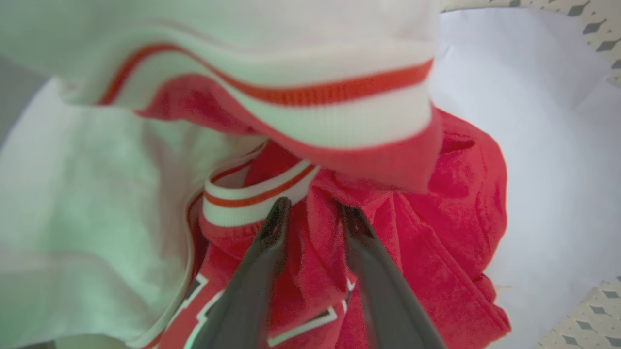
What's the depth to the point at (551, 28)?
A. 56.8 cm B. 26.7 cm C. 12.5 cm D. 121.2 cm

C

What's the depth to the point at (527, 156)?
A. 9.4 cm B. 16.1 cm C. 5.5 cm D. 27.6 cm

B

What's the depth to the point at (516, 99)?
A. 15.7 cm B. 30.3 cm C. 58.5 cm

A

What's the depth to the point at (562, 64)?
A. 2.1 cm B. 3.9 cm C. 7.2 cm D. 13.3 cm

D

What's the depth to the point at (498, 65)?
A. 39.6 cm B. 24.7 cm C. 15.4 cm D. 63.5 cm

C

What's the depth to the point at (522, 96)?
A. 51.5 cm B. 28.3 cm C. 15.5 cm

C

